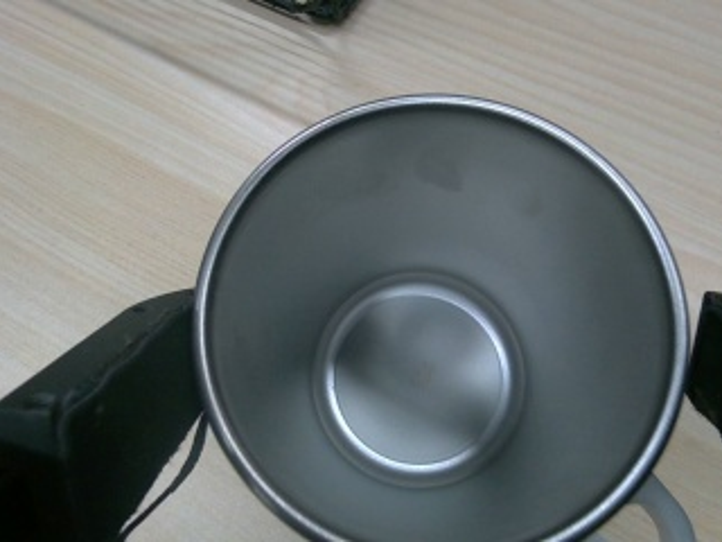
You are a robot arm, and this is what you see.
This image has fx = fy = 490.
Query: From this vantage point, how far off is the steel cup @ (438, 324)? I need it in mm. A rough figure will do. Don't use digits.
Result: one hundred twenty-two millimetres
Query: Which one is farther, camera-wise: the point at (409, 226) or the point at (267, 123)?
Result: the point at (267, 123)
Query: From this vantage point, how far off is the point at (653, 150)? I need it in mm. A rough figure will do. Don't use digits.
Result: two hundred six millimetres
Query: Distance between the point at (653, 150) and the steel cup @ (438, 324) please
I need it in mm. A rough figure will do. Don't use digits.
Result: one hundred fifty-three millimetres
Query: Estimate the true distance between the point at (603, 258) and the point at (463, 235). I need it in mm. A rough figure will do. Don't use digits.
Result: thirty-one millimetres
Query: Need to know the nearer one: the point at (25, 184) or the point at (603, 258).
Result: the point at (603, 258)
